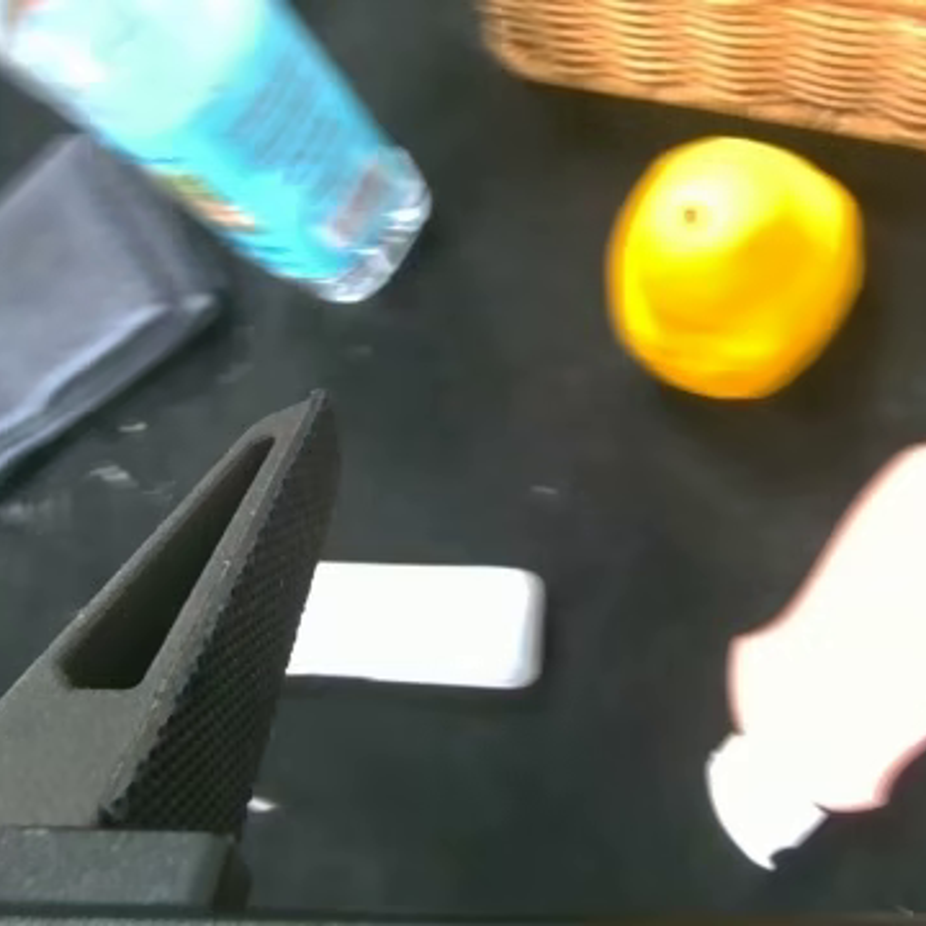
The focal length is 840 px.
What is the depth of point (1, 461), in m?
0.310
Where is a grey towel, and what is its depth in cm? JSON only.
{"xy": [65, 294], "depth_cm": 29.9}
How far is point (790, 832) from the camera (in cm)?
21.4
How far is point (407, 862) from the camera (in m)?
0.255
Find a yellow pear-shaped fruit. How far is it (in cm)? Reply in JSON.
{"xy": [734, 266], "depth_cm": 19.8}
